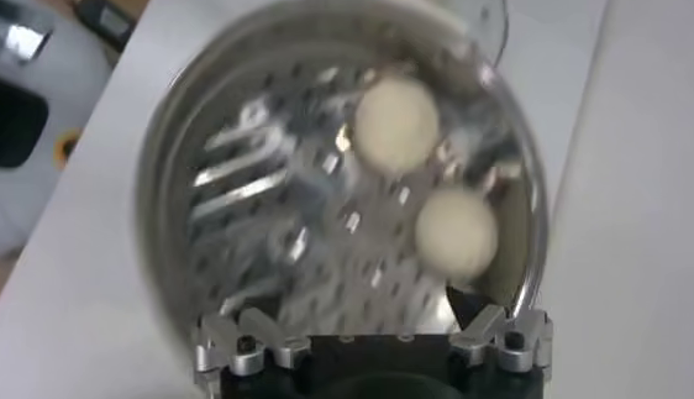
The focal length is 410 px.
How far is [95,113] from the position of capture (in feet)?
1.424

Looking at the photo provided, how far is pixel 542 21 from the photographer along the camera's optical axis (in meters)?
0.614

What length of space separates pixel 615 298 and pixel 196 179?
1.534ft

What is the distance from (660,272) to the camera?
17.05 inches

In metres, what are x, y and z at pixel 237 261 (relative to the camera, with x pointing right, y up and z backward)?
(-0.084, -0.047, -0.314)

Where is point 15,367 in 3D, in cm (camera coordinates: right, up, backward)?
(-31.8, -16.1, -39.0)

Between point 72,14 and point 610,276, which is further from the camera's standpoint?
point 72,14

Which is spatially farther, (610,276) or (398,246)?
(610,276)

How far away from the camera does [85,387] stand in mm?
405

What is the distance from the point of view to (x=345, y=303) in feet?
1.110

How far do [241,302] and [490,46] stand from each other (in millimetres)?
489

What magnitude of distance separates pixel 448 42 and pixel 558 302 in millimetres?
396

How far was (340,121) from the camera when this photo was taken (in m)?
0.351

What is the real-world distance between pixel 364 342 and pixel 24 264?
1.329ft

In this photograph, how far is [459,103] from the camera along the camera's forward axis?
356 mm

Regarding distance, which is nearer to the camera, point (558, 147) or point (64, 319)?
point (64, 319)

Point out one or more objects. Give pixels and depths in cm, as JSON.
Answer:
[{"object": "steamer", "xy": [192, 155], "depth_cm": 30.9}]

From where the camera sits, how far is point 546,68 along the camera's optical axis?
608mm
